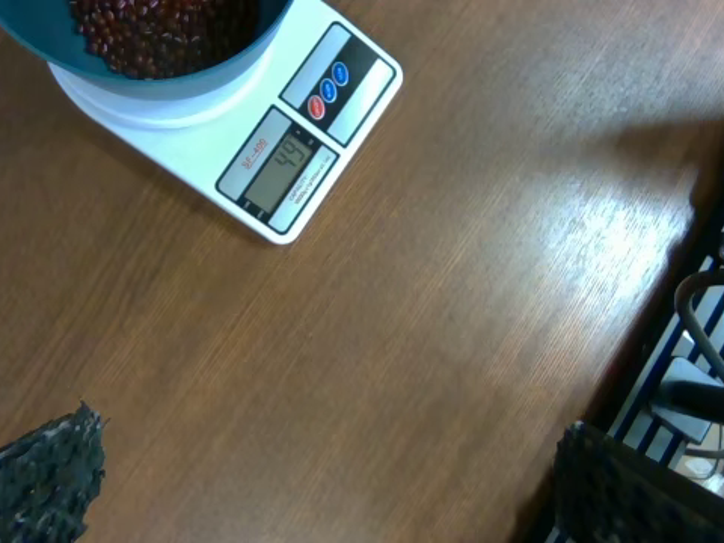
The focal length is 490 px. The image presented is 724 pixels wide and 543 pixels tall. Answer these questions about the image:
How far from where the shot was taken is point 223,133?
31.0 centimetres

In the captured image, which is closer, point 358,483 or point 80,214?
point 80,214

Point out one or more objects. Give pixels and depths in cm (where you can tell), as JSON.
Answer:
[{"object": "bowl", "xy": [50, 44]}, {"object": "scale", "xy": [291, 153], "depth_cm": 32.2}]

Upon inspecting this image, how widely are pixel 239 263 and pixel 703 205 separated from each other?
0.367 metres

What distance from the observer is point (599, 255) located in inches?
15.07

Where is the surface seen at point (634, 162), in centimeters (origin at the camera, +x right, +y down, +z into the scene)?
(21.3, -8.6, 39.2)

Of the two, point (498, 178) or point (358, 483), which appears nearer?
point (358, 483)

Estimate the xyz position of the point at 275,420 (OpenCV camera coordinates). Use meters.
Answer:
(-0.059, 0.101, 0.331)

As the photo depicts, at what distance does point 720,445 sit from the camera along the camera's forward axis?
36.3 cm

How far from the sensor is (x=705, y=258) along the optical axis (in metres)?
0.390

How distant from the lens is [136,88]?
0.749ft

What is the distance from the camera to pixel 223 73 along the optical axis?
24.4cm

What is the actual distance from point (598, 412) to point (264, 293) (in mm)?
265

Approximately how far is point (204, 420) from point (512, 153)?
292 millimetres

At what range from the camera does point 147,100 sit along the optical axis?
27.6 cm

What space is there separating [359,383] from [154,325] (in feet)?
0.475

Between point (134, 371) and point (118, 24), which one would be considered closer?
point (118, 24)

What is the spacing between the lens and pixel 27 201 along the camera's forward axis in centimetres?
30.8
